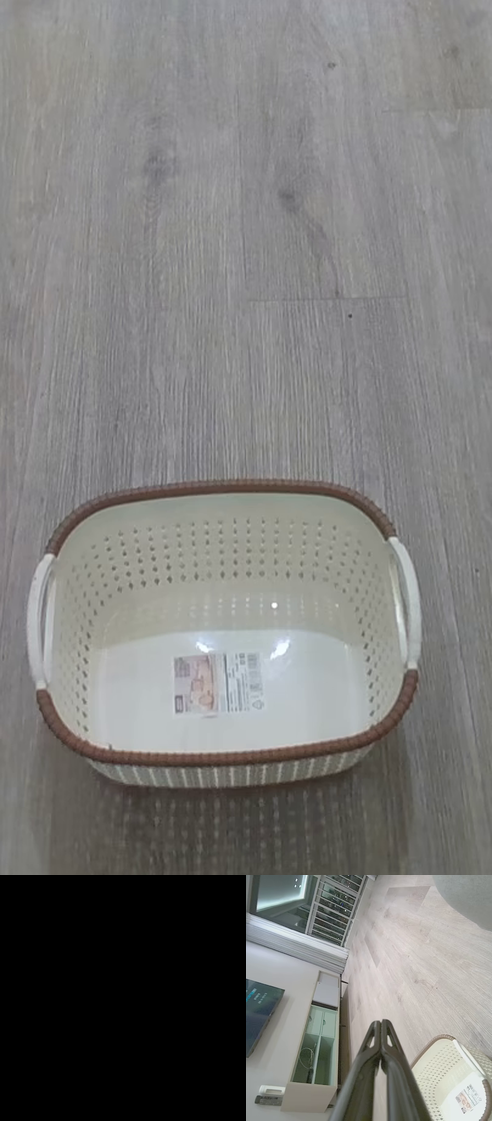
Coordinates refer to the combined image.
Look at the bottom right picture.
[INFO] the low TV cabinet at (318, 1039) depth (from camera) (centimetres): 168.0
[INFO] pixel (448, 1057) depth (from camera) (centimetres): 52.0
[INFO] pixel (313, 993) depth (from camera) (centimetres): 220.4
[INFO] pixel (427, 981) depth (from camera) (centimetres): 85.0
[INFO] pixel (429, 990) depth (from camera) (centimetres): 81.4
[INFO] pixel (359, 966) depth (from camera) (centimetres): 249.1
